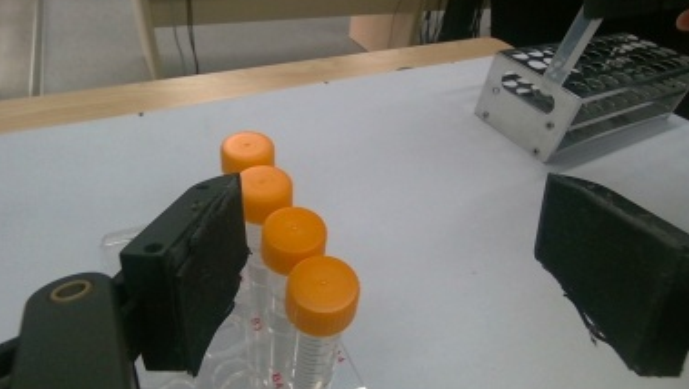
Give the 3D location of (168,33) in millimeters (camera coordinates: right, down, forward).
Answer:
(-653, -597, 1460)

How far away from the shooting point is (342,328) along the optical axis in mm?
110

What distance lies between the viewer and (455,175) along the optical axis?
355 millimetres

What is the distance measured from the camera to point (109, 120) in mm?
360

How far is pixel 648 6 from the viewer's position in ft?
0.771

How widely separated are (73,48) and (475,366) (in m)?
2.347

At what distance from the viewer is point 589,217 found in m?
0.080

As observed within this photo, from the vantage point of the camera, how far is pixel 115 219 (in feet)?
0.906

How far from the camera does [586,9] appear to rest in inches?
9.93

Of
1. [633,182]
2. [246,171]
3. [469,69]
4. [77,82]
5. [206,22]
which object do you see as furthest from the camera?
[77,82]

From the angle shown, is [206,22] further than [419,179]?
Yes

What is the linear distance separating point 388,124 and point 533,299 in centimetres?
21.8

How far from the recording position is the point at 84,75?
1740mm

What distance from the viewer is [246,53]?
2.077 m

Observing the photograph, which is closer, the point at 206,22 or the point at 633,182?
the point at 633,182

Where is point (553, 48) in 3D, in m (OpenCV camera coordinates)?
(0.223, -0.156, 0.413)

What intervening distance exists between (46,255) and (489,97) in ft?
1.333

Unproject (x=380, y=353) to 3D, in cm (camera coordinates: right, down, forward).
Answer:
(2.1, 9.0, 22.4)

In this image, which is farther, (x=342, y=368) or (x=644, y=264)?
(x=342, y=368)

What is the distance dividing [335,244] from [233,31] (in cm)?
231.8

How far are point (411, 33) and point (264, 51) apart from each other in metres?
0.796

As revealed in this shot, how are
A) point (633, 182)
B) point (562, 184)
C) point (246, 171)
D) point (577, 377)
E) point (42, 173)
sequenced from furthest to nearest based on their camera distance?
point (633, 182) > point (42, 173) > point (577, 377) > point (246, 171) > point (562, 184)

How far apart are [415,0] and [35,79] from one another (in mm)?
1655
